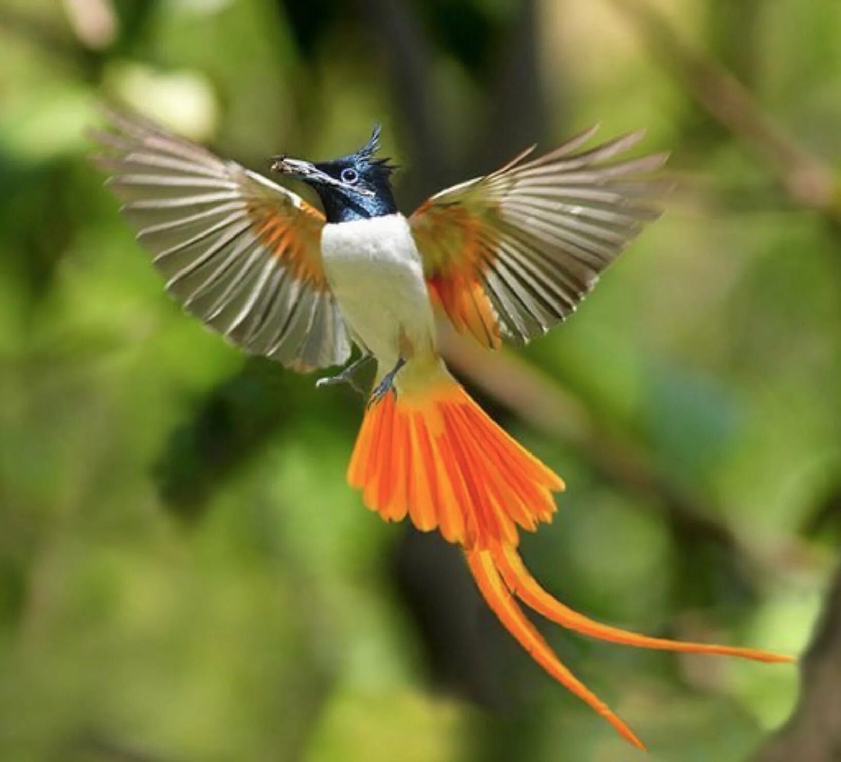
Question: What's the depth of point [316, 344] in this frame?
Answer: 41.8 inches

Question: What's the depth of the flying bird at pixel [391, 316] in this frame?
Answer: 39.4 inches

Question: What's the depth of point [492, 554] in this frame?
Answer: 39.7 inches

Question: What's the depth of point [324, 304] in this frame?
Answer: 42.6 inches

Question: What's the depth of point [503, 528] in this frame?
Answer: 39.8 inches

